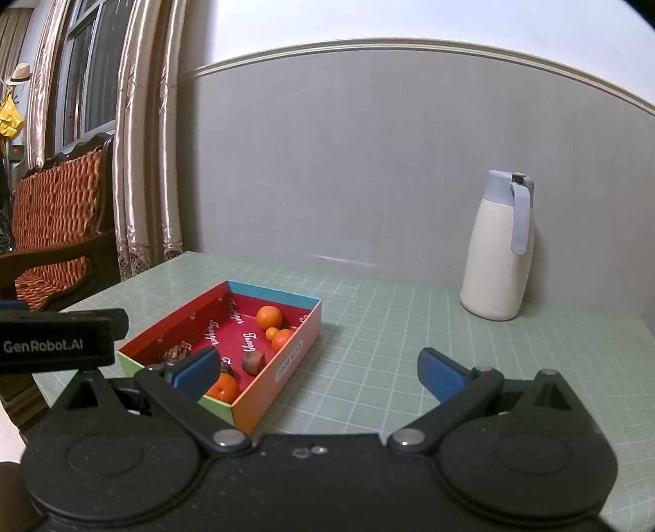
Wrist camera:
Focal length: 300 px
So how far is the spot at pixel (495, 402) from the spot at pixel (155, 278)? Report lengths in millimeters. roughly 686 mm
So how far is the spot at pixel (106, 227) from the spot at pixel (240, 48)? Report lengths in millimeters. roughly 679 mm
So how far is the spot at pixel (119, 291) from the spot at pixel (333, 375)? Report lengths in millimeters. roughly 477 mm
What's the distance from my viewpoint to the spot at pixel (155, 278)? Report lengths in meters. roughly 0.616 m
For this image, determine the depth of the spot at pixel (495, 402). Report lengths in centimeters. roughly 7.5 cm
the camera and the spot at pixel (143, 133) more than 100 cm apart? nope
